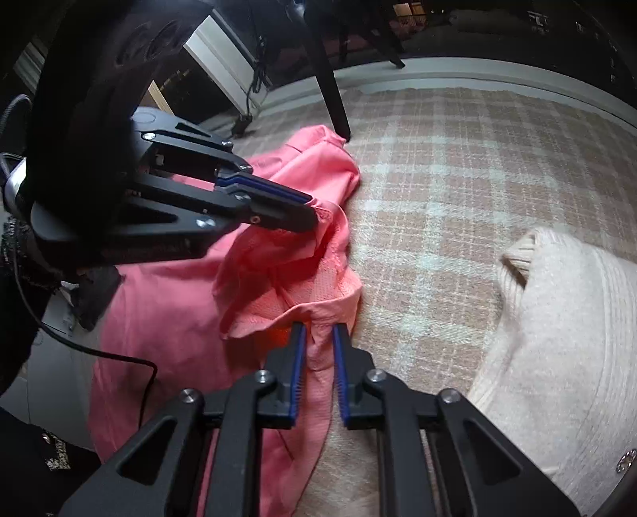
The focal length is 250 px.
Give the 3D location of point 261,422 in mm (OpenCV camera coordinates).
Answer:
(-20, 56, 71)

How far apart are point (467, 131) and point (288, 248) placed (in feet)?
0.619

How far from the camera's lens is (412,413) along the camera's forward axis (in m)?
0.064

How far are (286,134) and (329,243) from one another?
0.226 metres

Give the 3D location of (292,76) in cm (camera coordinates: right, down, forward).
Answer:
(-4.5, -33.9, 34.9)

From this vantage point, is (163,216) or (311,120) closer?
(163,216)

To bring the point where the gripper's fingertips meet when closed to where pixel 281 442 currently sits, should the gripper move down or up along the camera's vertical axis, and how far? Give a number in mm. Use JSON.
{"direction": "down", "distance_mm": 75}

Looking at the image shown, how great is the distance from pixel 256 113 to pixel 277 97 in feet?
0.165

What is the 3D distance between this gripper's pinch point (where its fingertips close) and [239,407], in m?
0.068

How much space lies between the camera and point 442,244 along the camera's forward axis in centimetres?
14.2

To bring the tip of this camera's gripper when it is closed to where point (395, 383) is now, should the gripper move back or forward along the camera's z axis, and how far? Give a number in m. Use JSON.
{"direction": "back", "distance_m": 0.050}

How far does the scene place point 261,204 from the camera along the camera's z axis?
0.393 ft

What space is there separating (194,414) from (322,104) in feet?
1.239

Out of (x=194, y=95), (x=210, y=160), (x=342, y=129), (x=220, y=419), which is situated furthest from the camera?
(x=194, y=95)

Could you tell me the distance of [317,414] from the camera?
0.127 metres

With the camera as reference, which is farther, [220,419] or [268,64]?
[268,64]

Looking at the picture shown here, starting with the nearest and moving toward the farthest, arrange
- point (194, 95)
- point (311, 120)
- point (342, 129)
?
point (342, 129) < point (311, 120) < point (194, 95)

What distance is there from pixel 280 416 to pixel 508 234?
16.0 centimetres

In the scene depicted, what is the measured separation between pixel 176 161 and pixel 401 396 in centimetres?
14.8

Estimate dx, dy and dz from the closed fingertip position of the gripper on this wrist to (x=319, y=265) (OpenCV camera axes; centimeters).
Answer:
(0.0, -3.5, 2.2)

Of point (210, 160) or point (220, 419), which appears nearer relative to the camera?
point (220, 419)

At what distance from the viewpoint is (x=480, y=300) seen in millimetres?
117

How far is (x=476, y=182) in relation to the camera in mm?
145

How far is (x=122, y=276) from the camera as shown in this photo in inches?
14.02

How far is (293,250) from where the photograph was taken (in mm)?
147

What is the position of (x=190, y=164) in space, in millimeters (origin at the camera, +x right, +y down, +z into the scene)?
(-68, -53, 112)

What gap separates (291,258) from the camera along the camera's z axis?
5.80 inches
